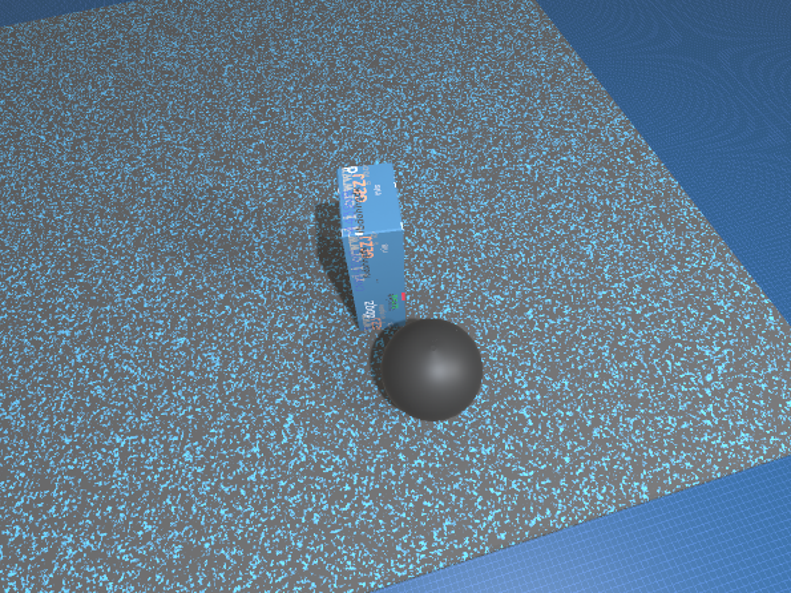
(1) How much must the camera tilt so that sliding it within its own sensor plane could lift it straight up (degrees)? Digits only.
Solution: 61
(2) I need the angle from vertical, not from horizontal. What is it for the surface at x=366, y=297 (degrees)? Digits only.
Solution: 0
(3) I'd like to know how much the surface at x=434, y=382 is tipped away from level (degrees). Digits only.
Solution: 36
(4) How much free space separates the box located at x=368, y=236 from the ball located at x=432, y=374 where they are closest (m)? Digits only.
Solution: 0.015
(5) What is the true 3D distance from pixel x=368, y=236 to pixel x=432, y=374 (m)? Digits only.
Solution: 0.077
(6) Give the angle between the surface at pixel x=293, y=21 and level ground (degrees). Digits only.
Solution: 0
